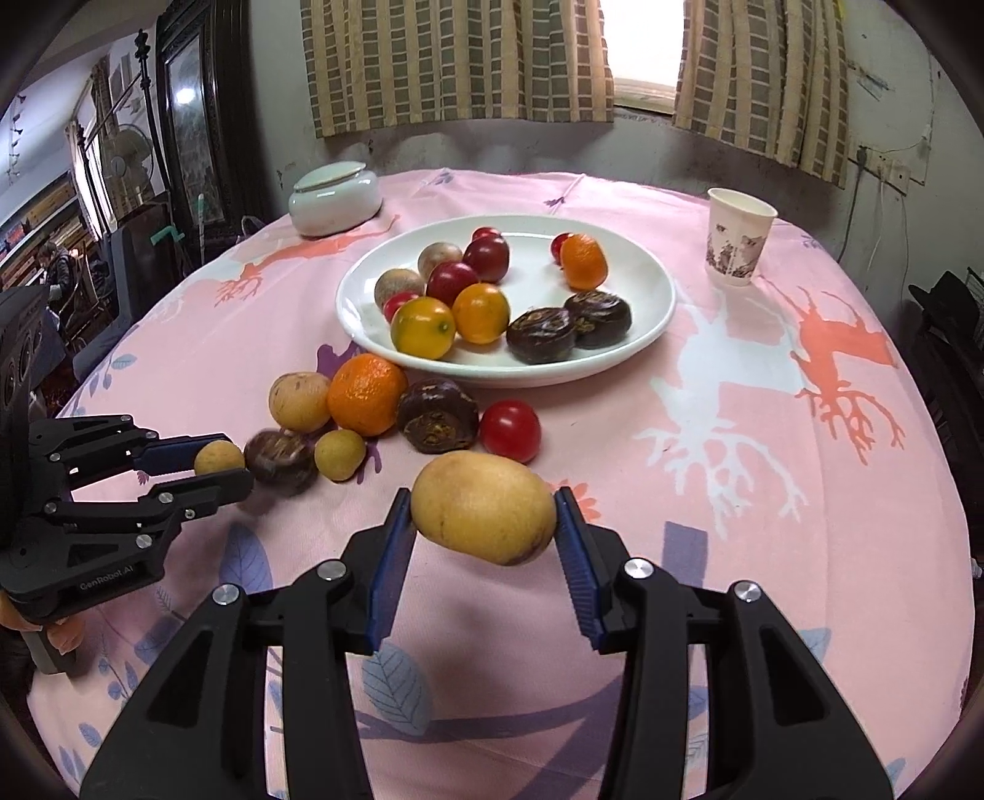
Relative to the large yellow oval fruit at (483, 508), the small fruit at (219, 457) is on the left in the image.
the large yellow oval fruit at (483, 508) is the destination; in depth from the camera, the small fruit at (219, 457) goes closer
